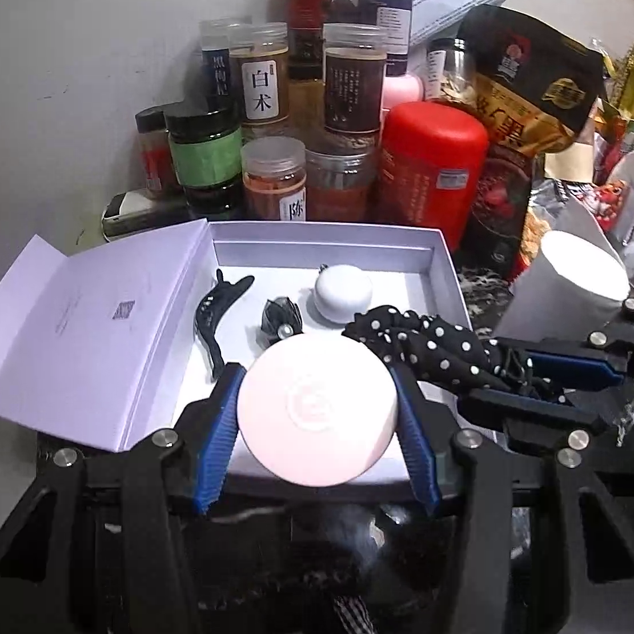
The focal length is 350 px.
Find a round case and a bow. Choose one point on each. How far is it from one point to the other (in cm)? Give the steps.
Round case: pixel (344, 292), depth ≈ 28.8 cm
Bow: pixel (281, 316), depth ≈ 26.4 cm
Offset across the image ≈ 5.2 cm
Depth offset = 28.8 - 26.4 = 2.4 cm
Distance = √(offset across the image² + depth offset²) = √(5.2² + 2.4²) = 5.7 cm
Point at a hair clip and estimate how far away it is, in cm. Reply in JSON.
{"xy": [216, 319], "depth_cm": 29.3}
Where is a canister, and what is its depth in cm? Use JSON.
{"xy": [430, 173], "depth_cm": 28.1}
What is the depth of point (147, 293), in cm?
25.9
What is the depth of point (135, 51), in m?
0.313
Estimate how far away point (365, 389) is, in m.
0.102
